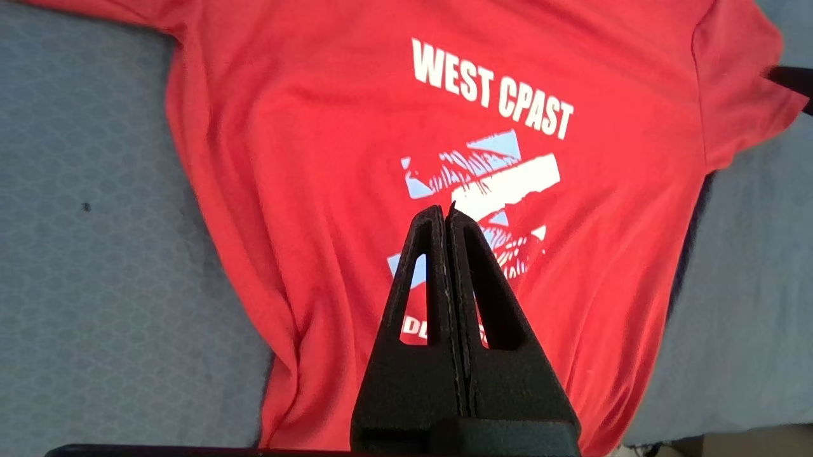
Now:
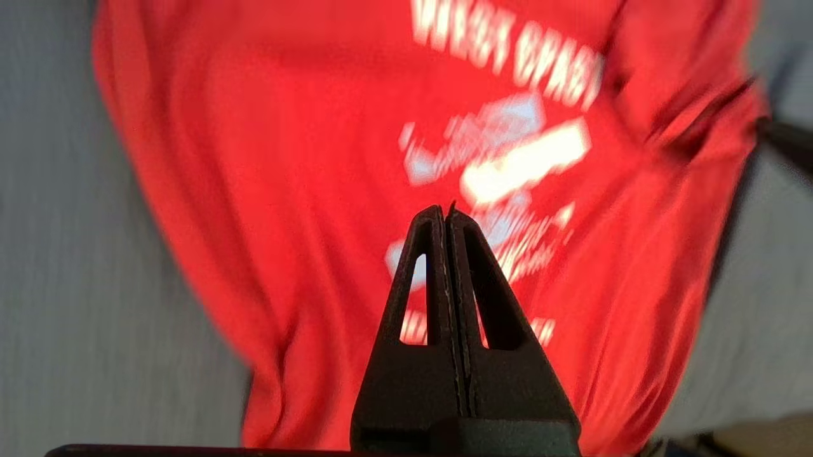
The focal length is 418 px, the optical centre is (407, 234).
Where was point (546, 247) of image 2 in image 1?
[523, 260]
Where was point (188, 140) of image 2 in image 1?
[231, 163]
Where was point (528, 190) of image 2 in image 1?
[509, 210]
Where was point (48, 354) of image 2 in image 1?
[112, 333]
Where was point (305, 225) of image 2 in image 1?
[321, 233]
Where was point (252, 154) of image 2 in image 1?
[281, 175]
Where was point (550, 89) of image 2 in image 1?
[527, 124]
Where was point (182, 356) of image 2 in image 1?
[216, 341]
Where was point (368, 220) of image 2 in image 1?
[372, 231]
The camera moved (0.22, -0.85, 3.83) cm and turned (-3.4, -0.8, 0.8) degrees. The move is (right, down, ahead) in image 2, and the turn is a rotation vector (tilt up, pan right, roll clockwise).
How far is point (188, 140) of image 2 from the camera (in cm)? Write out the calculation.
Same point in image 1: (231, 163)
Lens distortion: small
Corrected for the turn = (231, 163) rotated by (3.4, 0.8, -0.8) degrees = (235, 140)
Disparity in x = 235 − 188 = 47 px
Pixels from centre = 235 − 407 = -172 px
Depth = (focal length × move right − pixels from centre × move ahead) ÷ disparity = (418 × 0.22 − (-172) × 3.83) ÷ 47 = (91.96 − (-658.76)) ÷ 47 = 750.72 ÷ 47 = 16.0 cm
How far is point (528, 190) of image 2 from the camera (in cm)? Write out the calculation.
Same point in image 1: (509, 210)
Lens distortion: small
Corrected for the turn = (509, 210) rotated by (3.4, 0.8, -0.8) degrees = (515, 183)
Disparity in x = 515 − 528 = -13 px
Pixels from centre = 515 − 407 = 108 px
Depth = (focal length × move right − pixels from centre × move ahead) ÷ disparity = (418 × 0.22 − 108 × 3.83) ÷ (-13) = (91.96 − 413.64) ÷ (-13) = -321.68 ÷ (-13) = 24.7 cm
